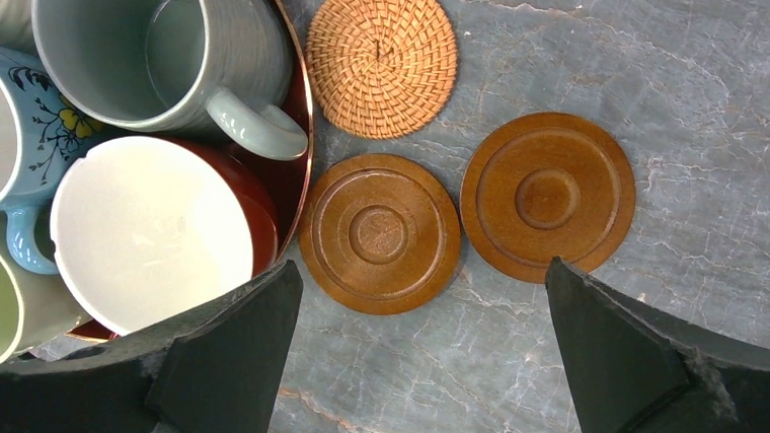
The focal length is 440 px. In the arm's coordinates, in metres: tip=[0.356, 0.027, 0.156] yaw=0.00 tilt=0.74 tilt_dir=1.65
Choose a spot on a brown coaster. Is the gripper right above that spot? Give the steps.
Brown coaster: at (547, 199)
Spot straight below the gripper: (440, 215)
Error right in the image ≈ 0.068 m
Error up in the image ≈ 0.011 m
Image right, in the arm's axes = (cos(yaw), sin(yaw)) = (cos(0.00), sin(0.00)) = (1.000, 0.000)
Image up, in the arm's axes = (-sin(yaw), cos(yaw)) = (0.000, 1.000)
Move = error right × image right + error up × image up = 0.068 × (1.000, 0.000) + 0.011 × (0.000, 1.000) = (0.068, 0.011) m
Goal = tip + move = (0.356, 0.027) + (0.068, 0.011) = (0.424, 0.038) m
Length of the move = √(0.068² + 0.011²) = 0.069 m
Lined up (within 0.02 m)? 0.069 ≥ 0.02, so no
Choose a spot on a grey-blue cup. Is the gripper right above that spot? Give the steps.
Grey-blue cup: at (165, 50)
Spot straight below the gripper: (440, 215)
Error right in the image ≈ -0.182 m
Error up in the image ≈ 0.107 m
Image right, in the arm's axes = (cos(yaw), sin(yaw)) = (cos(0.00), sin(0.00)) = (1.000, 0.000)
Image up, in the arm's axes = (-sin(yaw), cos(yaw)) = (0.000, 1.000)
Move = error right × image right + error up × image up = -0.182 × (1.000, 0.000) + 0.107 × (0.000, 1.000) = (-0.182, 0.107) m
Goal = tip + move = (0.356, 0.027) + (-0.182, 0.107) = (0.174, 0.134) m
Length of the move = √((-0.182)² + 0.107²) = 0.211 m
Lined up (within 0.02 m)? 0.211 ≥ 0.02, so no
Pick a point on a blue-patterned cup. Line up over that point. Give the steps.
Blue-patterned cup: at (49, 134)
Spot straight below the gripper: (440, 215)
Error right in the image ≈ -0.184 m
Error up in the image ≈ 0.049 m
Image right, in the arm's axes = (cos(yaw), sin(yaw)) = (cos(0.00), sin(0.00)) = (1.000, 0.000)
Image up, in the arm's axes = (-sin(yaw), cos(yaw)) = (0.000, 1.000)
Move = error right × image right + error up × image up = -0.184 × (1.000, 0.000) + 0.049 × (0.000, 1.000) = (-0.184, 0.049) m
Goal = tip + move = (0.356, 0.027) + (-0.184, 0.049) = (0.172, 0.076) m
Length of the move = √((-0.184)² + 0.049²) = 0.190 m
Lined up before the move (within 0.02 m)? 0.190 ≥ 0.02, so no
